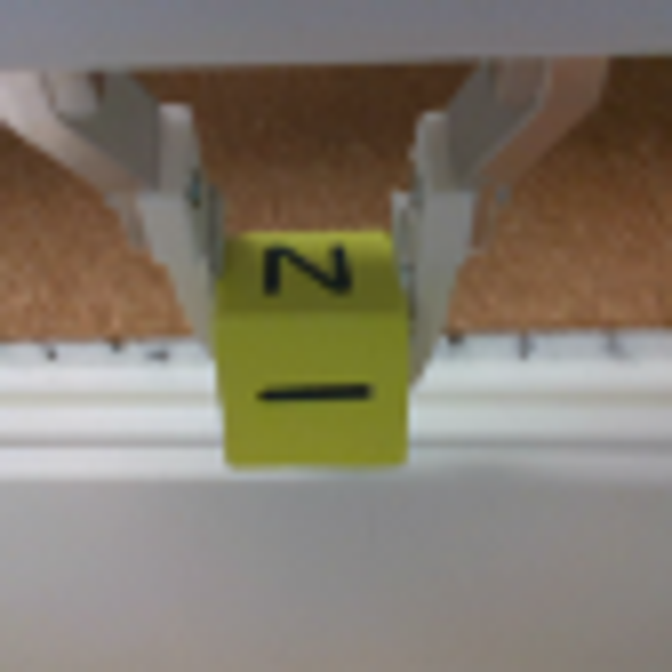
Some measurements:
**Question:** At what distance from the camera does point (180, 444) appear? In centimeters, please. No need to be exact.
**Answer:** I'd say 25cm.

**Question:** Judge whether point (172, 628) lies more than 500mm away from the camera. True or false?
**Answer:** false

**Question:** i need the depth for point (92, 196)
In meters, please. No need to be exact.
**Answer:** About 0.29m.

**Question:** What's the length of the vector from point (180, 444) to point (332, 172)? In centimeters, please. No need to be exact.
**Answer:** Somewhere around 11cm.

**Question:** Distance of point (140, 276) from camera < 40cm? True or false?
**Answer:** true

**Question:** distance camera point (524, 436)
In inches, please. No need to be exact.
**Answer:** I'd say 10in.

